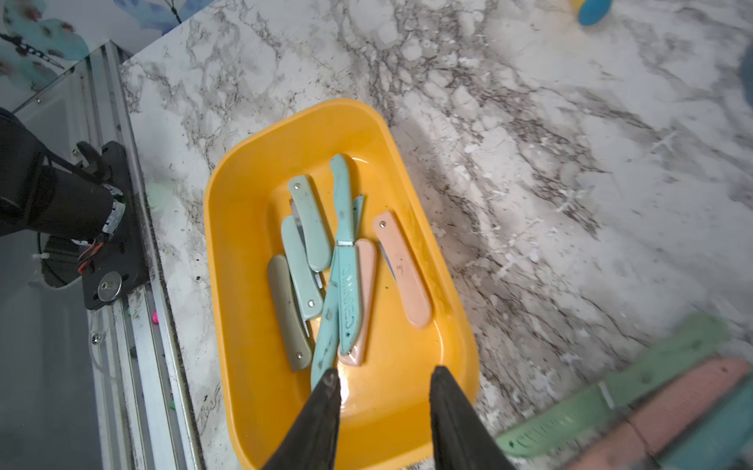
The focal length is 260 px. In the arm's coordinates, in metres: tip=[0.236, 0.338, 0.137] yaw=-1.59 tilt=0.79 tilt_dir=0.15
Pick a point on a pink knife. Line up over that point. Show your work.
Pink knife: pixel (662, 418)
Going straight down, the gripper lands at: (406, 351)
Gap right in the picture ≈ 0.170 m
Gap up in the picture ≈ -0.035 m
Picture right, in the arm's axes = (cos(yaw), sin(yaw)) = (cos(-1.59), sin(-1.59)) = (-0.019, -1.000)
Picture up, in the arm's axes = (-sin(yaw), cos(yaw)) = (1.000, -0.019)
Move = gap right × picture right + gap up × picture up = 0.170 × (-0.019, -1.000) + (-0.035) × (1.000, -0.019) = (-0.038, -0.169) m
Target = tip + move = (0.236, 0.338) + (-0.038, -0.169) = (0.198, 0.169) m
Length of the move = √((-0.038)² + (-0.169)²) = 0.173 m
Lined up already (within 0.02 m)? 0.173 ≥ 0.02, so no
